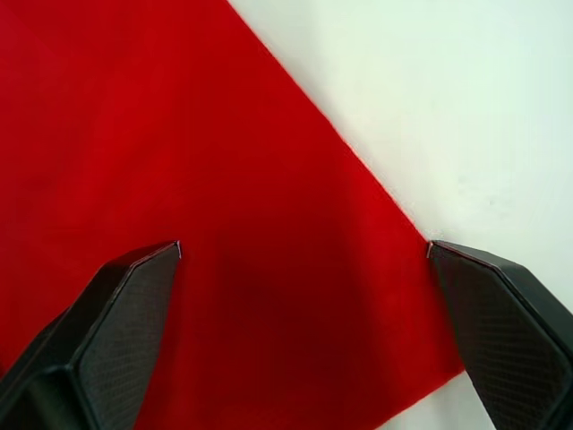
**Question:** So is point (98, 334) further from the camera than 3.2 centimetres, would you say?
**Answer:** yes

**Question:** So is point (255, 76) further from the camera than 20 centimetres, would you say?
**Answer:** no

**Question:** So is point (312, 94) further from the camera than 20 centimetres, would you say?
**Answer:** no

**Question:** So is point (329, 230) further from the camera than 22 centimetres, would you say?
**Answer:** no

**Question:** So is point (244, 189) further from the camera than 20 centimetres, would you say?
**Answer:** no

